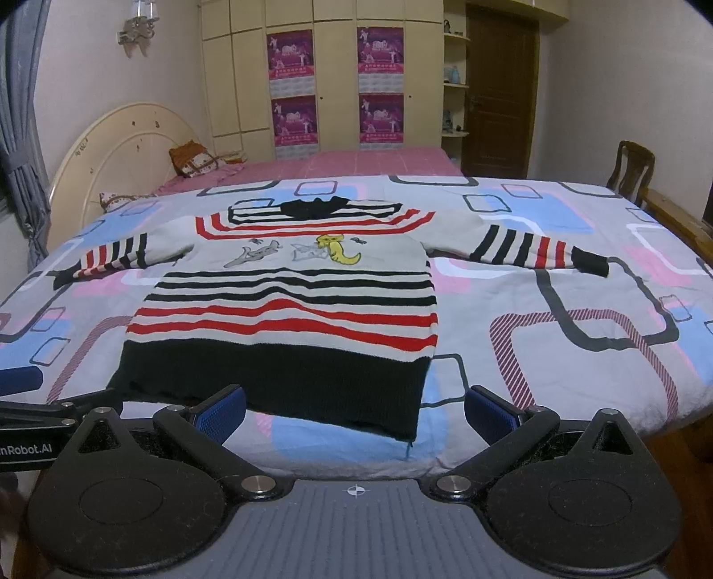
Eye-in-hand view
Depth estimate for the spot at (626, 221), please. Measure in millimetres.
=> Roughly 660 mm from the viewpoint.
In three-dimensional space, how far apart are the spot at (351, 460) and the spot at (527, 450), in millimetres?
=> That's roughly 230 mm.
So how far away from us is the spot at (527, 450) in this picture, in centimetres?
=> 6.6 cm, roughly.
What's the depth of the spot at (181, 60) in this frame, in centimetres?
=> I'd estimate 173.9 cm.
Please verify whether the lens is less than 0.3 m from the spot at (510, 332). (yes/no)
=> no
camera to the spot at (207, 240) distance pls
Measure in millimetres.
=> 595 mm, roughly.
